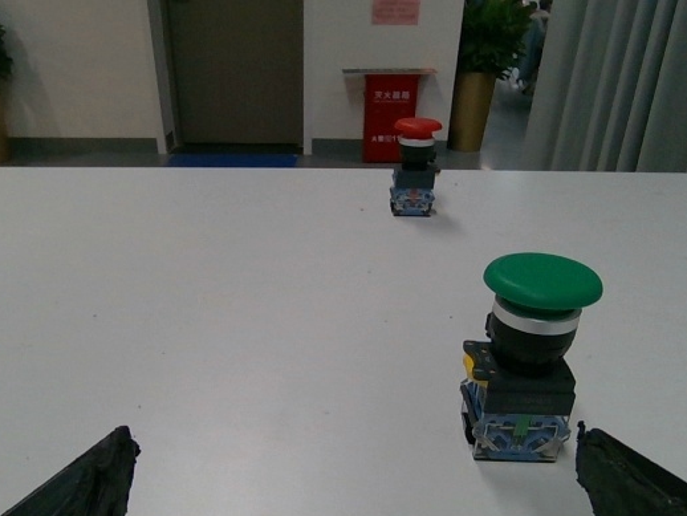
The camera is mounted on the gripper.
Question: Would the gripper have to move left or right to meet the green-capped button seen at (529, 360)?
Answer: Right

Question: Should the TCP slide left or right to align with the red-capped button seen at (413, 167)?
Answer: Right

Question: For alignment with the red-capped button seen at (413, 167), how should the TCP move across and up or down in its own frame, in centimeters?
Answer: Right by 8.1 centimeters / down by 3.7 centimeters

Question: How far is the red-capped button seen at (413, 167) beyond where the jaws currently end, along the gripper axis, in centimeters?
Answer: 36.8 centimeters

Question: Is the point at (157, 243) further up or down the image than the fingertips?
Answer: Up

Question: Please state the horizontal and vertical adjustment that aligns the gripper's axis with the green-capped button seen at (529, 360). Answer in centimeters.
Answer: Right by 7.4 centimeters / down by 3.7 centimeters

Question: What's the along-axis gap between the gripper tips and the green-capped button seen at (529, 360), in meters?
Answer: 0.083 meters

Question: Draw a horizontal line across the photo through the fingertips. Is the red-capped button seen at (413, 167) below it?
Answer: No

